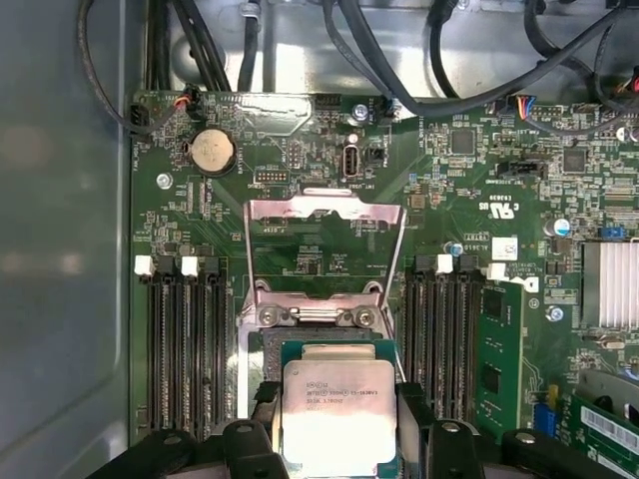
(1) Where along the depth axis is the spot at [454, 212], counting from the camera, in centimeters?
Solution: 19.7 centimeters.
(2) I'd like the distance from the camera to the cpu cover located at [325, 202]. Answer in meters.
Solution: 0.193 meters.
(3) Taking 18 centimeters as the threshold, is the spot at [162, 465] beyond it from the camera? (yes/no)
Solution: No.
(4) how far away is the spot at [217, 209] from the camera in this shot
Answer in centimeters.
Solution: 19.2 centimeters.
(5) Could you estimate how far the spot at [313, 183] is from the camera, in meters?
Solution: 0.194 meters.
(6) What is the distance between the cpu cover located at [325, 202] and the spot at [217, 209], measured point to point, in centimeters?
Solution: 5.3 centimeters.
